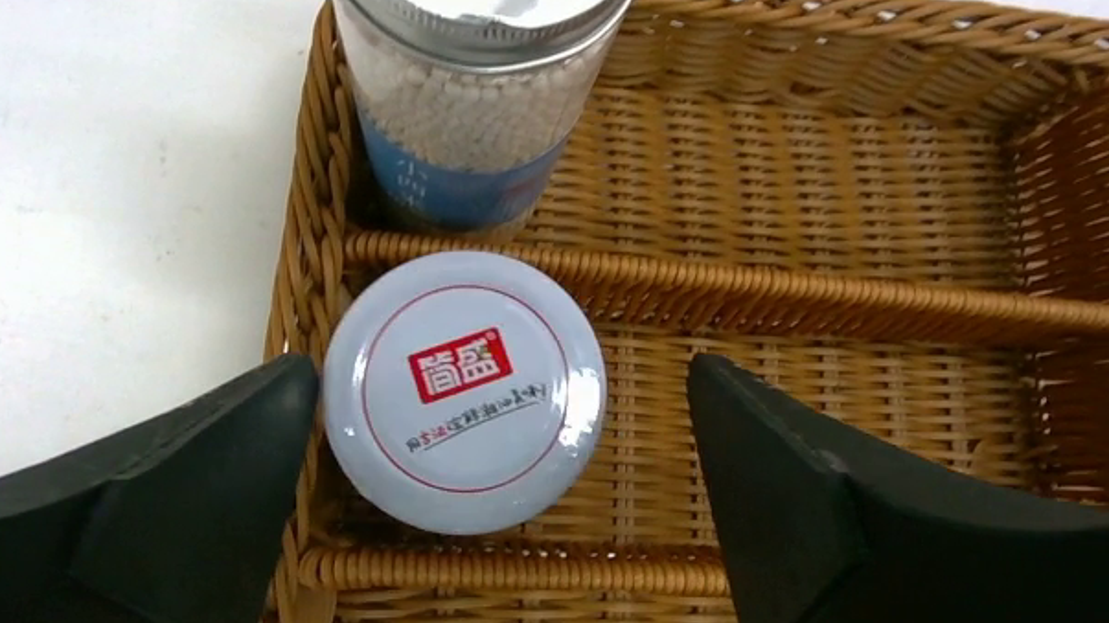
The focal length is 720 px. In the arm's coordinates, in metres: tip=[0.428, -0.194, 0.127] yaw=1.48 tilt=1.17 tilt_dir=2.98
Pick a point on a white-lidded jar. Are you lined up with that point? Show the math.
White-lidded jar: at (466, 392)
Going straight down, the gripper lands at: (495, 376)
Gap right in the picture ≈ -0.007 m
Gap up in the picture ≈ -0.004 m
Picture right, in the arm's axes = (cos(yaw), sin(yaw)) = (cos(1.48), sin(1.48)) = (0.091, 0.996)
Picture up, in the arm's axes = (-sin(yaw), cos(yaw)) = (-0.996, 0.091)
Move = gap right × picture right + gap up × picture up = -0.007 × (0.091, 0.996) + (-0.004) × (-0.996, 0.091) = (0.003, -0.007) m
Target = tip + move = (0.428, -0.194) + (0.003, -0.007) = (0.431, -0.201) m
Length of the move = √(0.003² + (-0.007)²) = 0.008 m
Lined up (within 0.02 m)? 0.008 < 0.02, so yes
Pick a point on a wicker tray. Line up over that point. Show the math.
Wicker tray: at (832, 283)
Going straight down, the gripper lands at: (495, 376)
Gap right in the picture ≈ 0.106 m
Gap up in the picture ≈ 0.036 m
Picture right, in the arm's axes = (cos(yaw), sin(yaw)) = (cos(1.48), sin(1.48)) = (0.091, 0.996)
Picture up, in the arm's axes = (-sin(yaw), cos(yaw)) = (-0.996, 0.091)
Move = gap right × picture right + gap up × picture up = 0.106 × (0.091, 0.996) + 0.036 × (-0.996, 0.091) = (-0.026, 0.109) m
Target = tip + move = (0.428, -0.194) + (-0.026, 0.109) = (0.402, -0.085) m
Length of the move = √((-0.026)² + 0.109²) = 0.112 m
Lined up already (within 0.02 m)? 0.112 ≥ 0.02, so no
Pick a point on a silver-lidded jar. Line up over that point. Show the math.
Silver-lidded jar: at (482, 6)
Going straight down, the gripper lands at: (495, 376)
Gap right in the picture ≈ -0.009 m
Gap up in the picture ≈ 0.050 m
Picture right, in the arm's axes = (cos(yaw), sin(yaw)) = (cos(1.48), sin(1.48)) = (0.091, 0.996)
Picture up, in the arm's axes = (-sin(yaw), cos(yaw)) = (-0.996, 0.091)
Move = gap right × picture right + gap up × picture up = -0.009 × (0.091, 0.996) + 0.050 × (-0.996, 0.091) = (-0.051, -0.004) m
Target = tip + move = (0.428, -0.194) + (-0.051, -0.004) = (0.377, -0.198) m
Length of the move = √((-0.051)² + (-0.004)²) = 0.051 m
Lined up already (within 0.02 m)? 0.051 ≥ 0.02, so no
